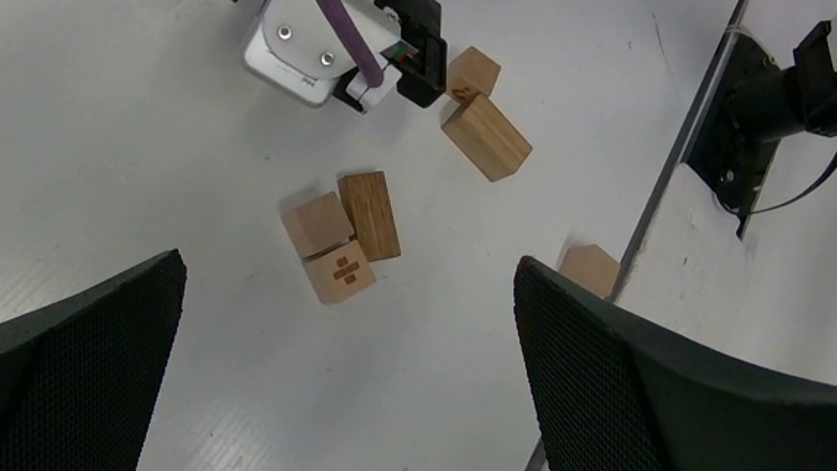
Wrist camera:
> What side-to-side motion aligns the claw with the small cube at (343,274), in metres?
left 0.011 metres
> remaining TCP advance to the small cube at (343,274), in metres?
0.107 metres
